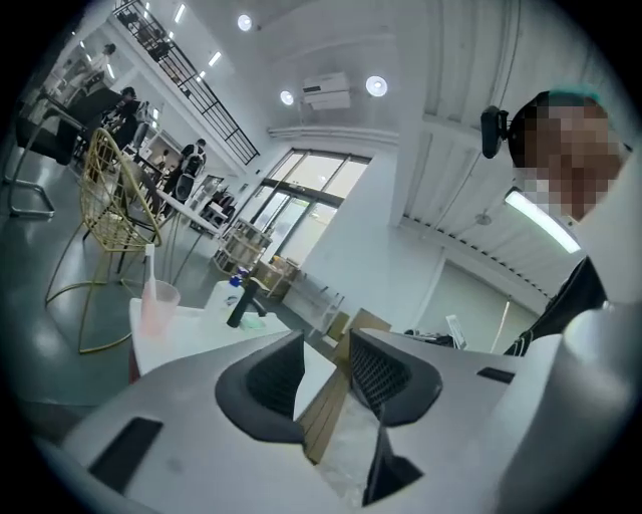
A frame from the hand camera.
Relative to the camera, the spot at pixel (308,289) sits at a depth of 8.3 ft.
The z-distance from the camera to the spot at pixel (221,259) is 6.9 ft.
When the spot at pixel (245,209) and the spot at pixel (239,300) are compared by camera distance, the farther is the spot at pixel (245,209).
The vector from the spot at pixel (308,289) to the spot at pixel (456,189) has a length of 8.5 ft.
The direct distance between the spot at pixel (315,381) and the spot at pixel (245,209) works out to 16.7 ft.
